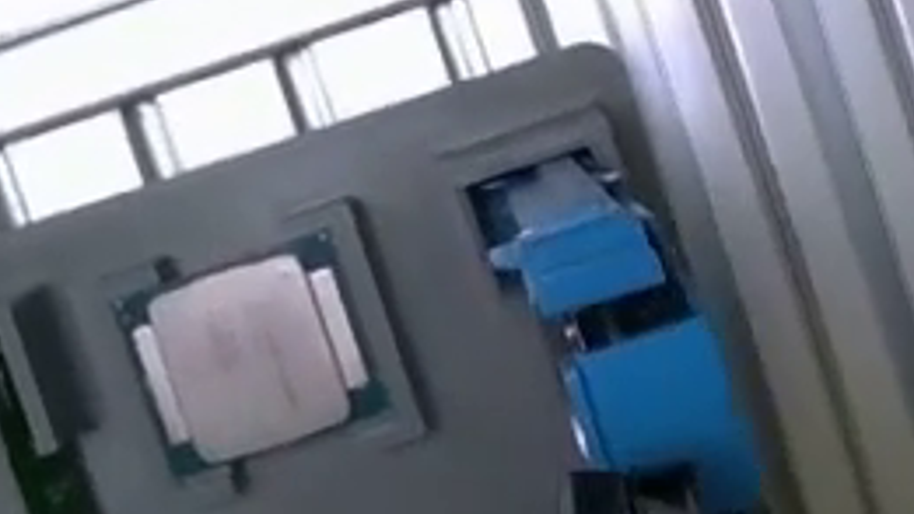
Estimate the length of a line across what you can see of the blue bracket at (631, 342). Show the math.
True span ≈ 1.9 cm
Opposite edges: (568, 375), (696, 310)
Span in the image = √((696 - 568)² + (375 - 310)²) = 144 px
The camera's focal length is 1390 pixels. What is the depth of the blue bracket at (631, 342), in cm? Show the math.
Depth = focal length × true span / span in the image = 1390 × 1.9 / 144 = 18.3 cm
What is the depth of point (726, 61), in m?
0.338
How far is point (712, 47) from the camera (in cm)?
33.8
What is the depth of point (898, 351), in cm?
34.0
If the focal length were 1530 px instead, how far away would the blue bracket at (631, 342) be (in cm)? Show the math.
Depth = focal length × true span / span in the image = 1530 × 1.9 / 144 = 20.2 cm
